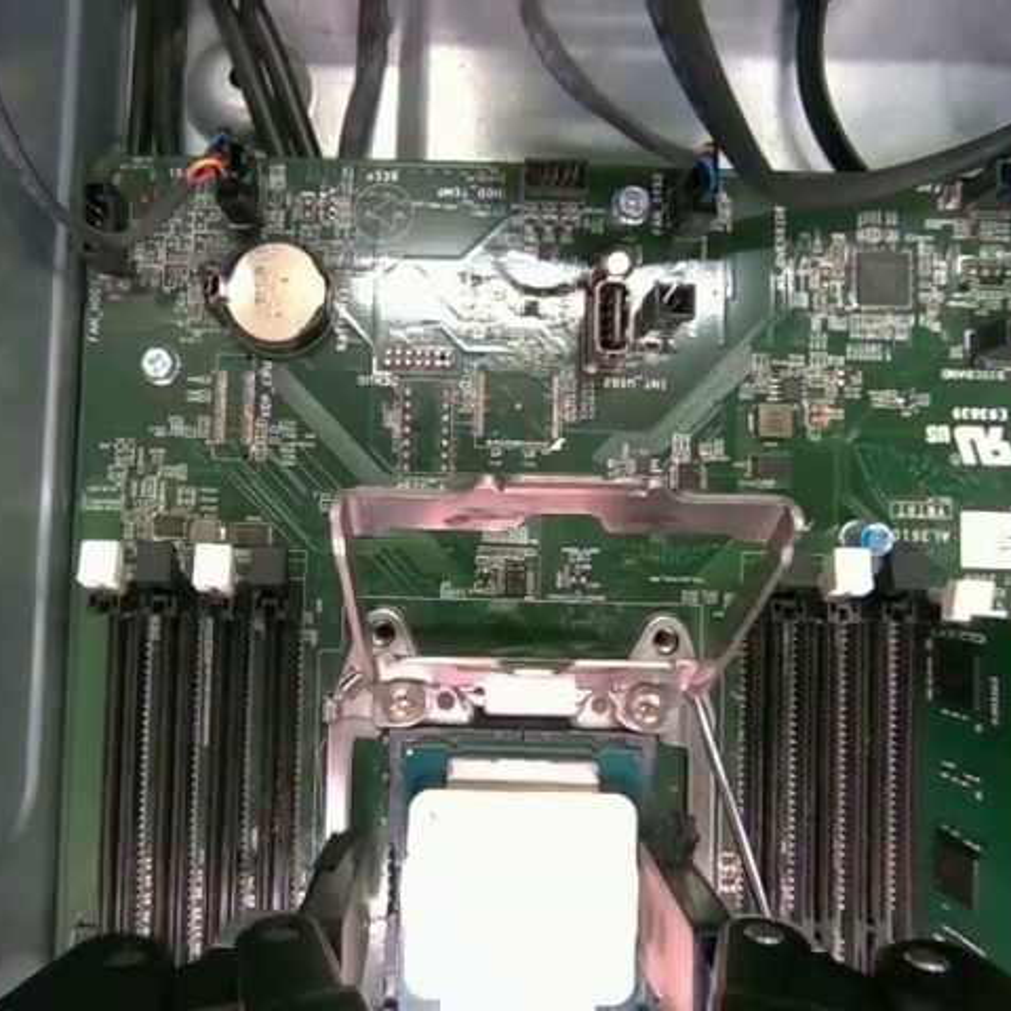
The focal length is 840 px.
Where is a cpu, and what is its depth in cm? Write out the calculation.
Position in the image: (521, 887)
Edge pixels: (394, 864), (636, 871)
Span in the image = √((636 - 394)² + (871 - 864)²) = 242 px
Actual span ≈ 4.4 cm
Distance = focal length × actual span / span in the image = 840 × 4.4 / 242 = 15.3 cm
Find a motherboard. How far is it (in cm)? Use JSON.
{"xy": [479, 403], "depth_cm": 16.9}
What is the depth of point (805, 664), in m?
0.16
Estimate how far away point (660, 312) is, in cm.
16.2
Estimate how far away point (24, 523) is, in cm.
15.4
